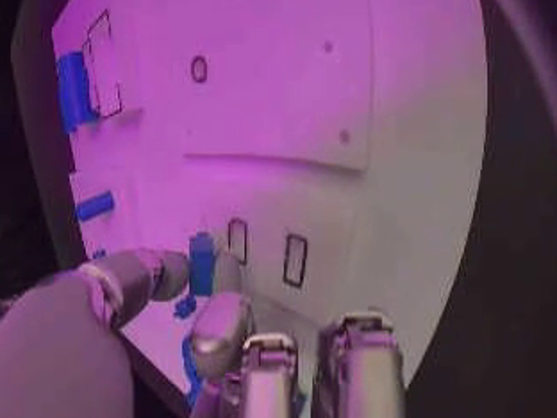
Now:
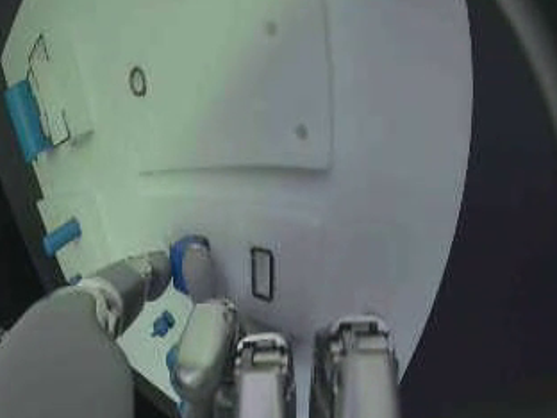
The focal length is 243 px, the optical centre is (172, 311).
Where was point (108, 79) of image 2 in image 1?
[167, 63]
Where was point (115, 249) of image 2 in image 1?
[146, 227]
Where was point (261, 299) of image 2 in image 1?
[290, 284]
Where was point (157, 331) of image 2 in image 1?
[178, 313]
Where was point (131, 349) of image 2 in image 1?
[142, 335]
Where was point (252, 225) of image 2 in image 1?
[290, 214]
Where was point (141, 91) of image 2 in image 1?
[201, 79]
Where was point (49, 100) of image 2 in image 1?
[102, 73]
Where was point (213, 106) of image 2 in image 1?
[268, 102]
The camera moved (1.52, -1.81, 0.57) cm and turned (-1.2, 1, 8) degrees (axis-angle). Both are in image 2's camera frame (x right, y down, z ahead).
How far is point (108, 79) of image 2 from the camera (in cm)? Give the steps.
Match in image 1: (167, 63)
Lens distortion: too large to triangulate
Depth ~ 11.6 cm
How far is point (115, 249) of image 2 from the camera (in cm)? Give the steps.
Match in image 1: (146, 227)
Lens distortion: too large to triangulate
Depth ~ 20.5 cm
